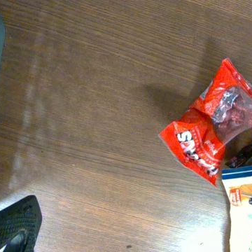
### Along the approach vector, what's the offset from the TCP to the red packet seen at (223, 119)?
21.4 centimeters or so.

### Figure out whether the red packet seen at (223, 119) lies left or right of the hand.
Right, judging by the image.

